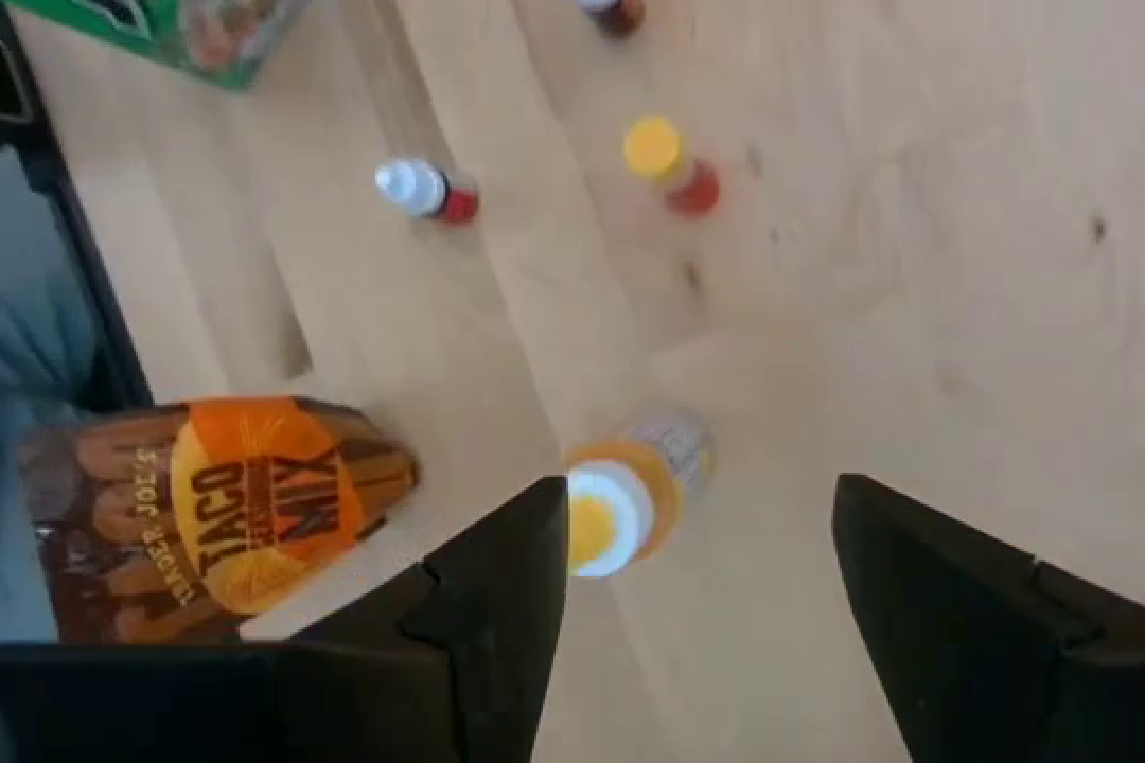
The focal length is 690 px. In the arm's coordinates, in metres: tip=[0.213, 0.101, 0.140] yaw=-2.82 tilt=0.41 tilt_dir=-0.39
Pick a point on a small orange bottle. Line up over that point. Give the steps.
Small orange bottle: pixel (628, 505)
Where the gripper would land: (788, 401)
Gap right in the image ≈ -0.028 m
Gap up in the image ≈ -0.016 m
Image right, in the arm's axes = (cos(yaw), sin(yaw)) = (cos(-2.82), sin(-2.82)) = (-0.949, -0.316)
Image up, in the arm's axes = (-sin(yaw), cos(yaw)) = (0.316, -0.949)
Move = gap right * image right + gap up * image up = -0.028 * (-0.949, -0.316) + (-0.016) * (0.316, -0.949) = (0.022, 0.024) m
New position = tip + move = (0.213, 0.101) + (0.022, 0.024) = (0.235, 0.125) m
Length of the move = sqrt(0.022^2 + 0.024^2) = 0.033 m
Lined up before the move (within 0.02 m)? 0.033 >= 0.02, so no
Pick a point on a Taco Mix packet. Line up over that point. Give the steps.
Taco Mix packet: pixel (219, 509)
Where the gripper would land: (788, 401)
Gap right in the image ≈ -0.173 m
Gap up in the image ≈ -0.032 m
Image right, in the arm's axes = (cos(yaw), sin(yaw)) = (cos(-2.82), sin(-2.82)) = (-0.949, -0.316)
Image up, in the arm's axes = (-sin(yaw), cos(yaw)) = (0.316, -0.949)
Move = gap right * image right + gap up * image up = -0.173 * (-0.949, -0.316) + (-0.032) * (0.316, -0.949) = (0.154, 0.085) m
New position = tip + move = (0.213, 0.101) + (0.154, 0.085) = (0.367, 0.186) m
Length of the move = sqrt(0.154^2 + 0.085^2) = 0.176 m
Lined up before the move (within 0.02 m)? 0.176 >= 0.02, so no
